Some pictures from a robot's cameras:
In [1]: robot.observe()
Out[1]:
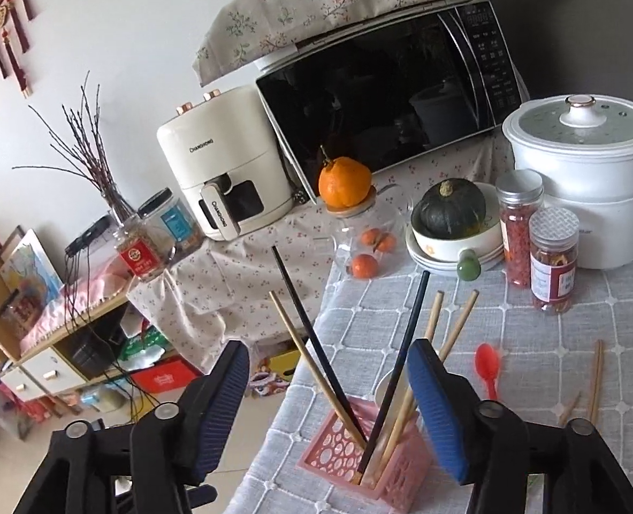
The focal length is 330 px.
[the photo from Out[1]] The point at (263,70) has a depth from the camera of 46.9 cm.
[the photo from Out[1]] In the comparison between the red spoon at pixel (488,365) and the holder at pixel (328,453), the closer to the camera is the holder.
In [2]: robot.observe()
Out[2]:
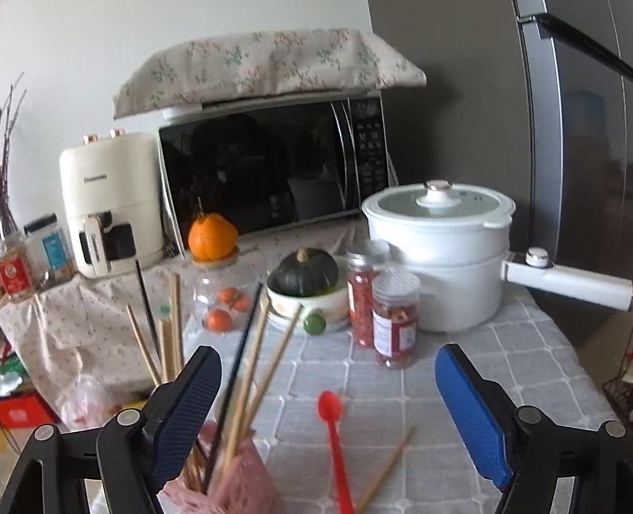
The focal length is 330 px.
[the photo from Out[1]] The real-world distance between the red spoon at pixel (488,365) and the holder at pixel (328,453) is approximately 19.4 cm.
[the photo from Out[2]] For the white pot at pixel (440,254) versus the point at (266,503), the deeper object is the white pot at pixel (440,254).
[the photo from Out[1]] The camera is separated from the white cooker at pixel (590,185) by 25.2 cm.
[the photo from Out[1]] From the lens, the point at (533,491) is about 18.4 cm away.
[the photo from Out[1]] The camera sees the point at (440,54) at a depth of 44.6 cm.
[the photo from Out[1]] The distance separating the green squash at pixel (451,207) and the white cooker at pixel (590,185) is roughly 19.3 cm.
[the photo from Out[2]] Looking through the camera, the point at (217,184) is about 57.0 cm away.
